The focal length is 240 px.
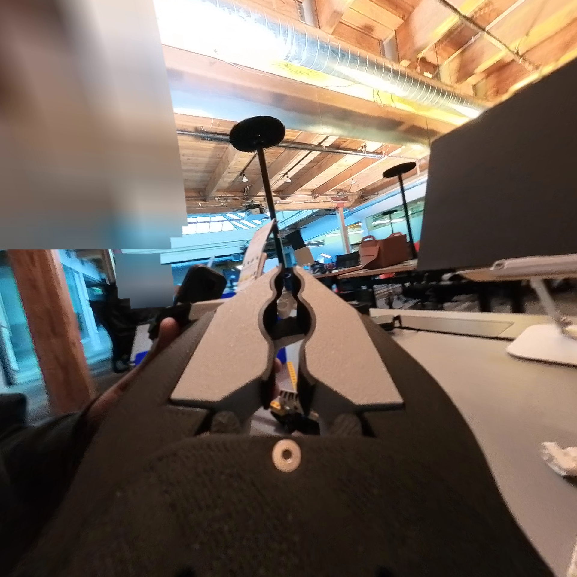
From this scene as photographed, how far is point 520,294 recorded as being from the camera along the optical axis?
163.8 centimetres

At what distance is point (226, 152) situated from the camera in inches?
180.33

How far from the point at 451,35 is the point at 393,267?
344.2 cm

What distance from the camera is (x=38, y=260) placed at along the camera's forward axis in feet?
4.526

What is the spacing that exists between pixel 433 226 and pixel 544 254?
177 millimetres

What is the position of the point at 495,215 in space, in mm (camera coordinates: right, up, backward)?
(322, 114, -377)

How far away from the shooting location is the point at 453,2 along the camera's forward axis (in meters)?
2.383

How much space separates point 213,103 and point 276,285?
277.5cm

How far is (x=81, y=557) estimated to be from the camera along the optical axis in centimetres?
3.8

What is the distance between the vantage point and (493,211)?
1.246 ft

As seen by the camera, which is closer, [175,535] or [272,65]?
[175,535]

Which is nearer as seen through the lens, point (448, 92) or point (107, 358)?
point (448, 92)

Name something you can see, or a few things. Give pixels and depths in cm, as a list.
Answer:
- monitor (499, 187): 38.1 cm
- floor lamp (256, 134): 170.7 cm

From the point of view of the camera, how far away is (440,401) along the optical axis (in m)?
0.064

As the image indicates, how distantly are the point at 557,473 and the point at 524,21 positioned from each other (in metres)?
4.932

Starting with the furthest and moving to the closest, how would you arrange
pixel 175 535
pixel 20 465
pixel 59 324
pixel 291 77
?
pixel 291 77
pixel 59 324
pixel 20 465
pixel 175 535

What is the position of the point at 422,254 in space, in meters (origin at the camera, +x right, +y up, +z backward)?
(0.263, 0.065, -0.473)

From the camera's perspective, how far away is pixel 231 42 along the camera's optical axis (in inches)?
72.63
